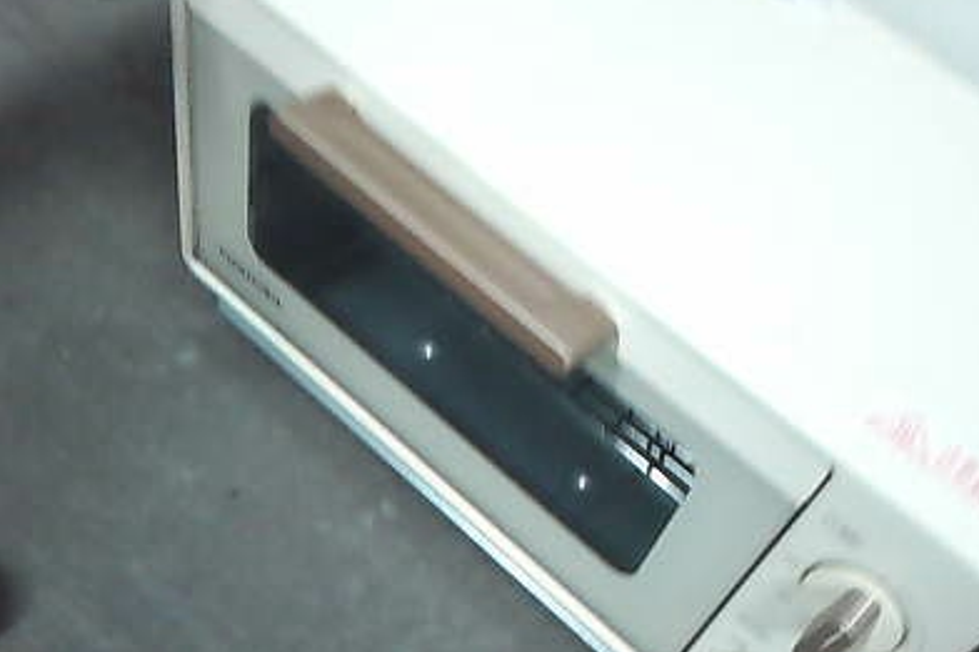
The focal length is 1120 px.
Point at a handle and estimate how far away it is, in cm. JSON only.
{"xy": [515, 296], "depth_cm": 34.9}
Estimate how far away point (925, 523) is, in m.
0.32
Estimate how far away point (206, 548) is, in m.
0.49
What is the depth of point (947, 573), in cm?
32.5
